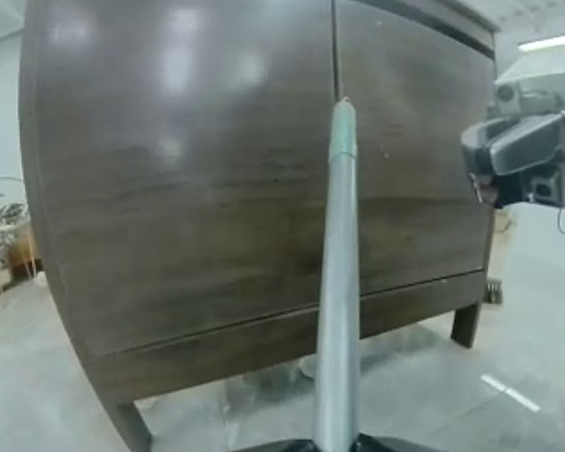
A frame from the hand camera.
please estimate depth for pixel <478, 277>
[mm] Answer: Close to 497 millimetres.
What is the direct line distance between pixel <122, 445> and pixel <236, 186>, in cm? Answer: Roughly 48.2 centimetres in a straight line.
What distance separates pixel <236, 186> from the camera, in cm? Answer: I'd say 34.0 centimetres.
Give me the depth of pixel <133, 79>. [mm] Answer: That's 290 millimetres.
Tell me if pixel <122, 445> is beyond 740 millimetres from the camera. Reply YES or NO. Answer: NO
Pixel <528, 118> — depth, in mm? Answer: 189 millimetres or so.
